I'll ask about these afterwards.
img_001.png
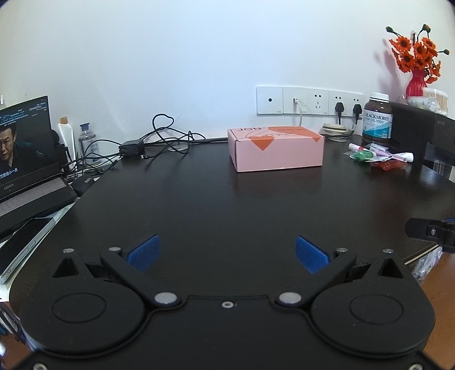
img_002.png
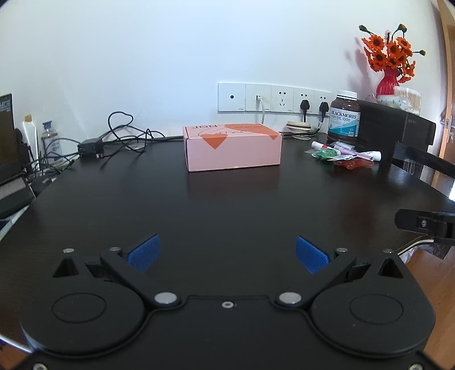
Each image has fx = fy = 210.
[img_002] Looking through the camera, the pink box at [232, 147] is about 14 inches away.
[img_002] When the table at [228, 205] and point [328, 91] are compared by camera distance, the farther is point [328, 91].
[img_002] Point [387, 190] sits 12 inches from the camera.
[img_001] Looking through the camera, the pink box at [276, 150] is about 14 inches away.
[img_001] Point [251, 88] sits 24 inches from the camera.
